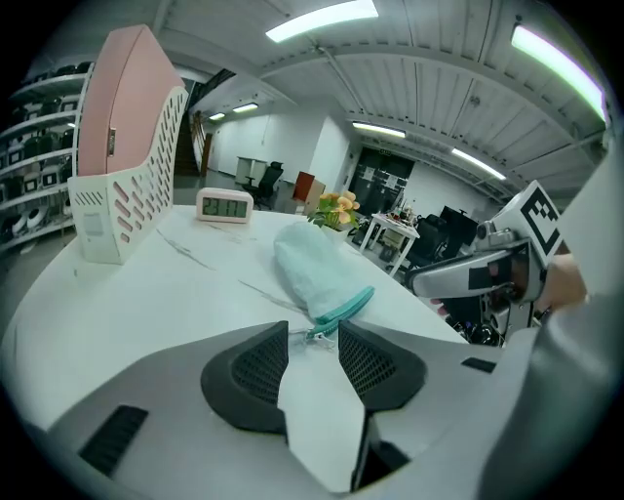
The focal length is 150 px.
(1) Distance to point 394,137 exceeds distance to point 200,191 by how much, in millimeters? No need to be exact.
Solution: 2709 millimeters
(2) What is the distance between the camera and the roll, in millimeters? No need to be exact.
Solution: no roll visible
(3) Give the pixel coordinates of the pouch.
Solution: 310,271
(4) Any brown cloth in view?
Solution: nope
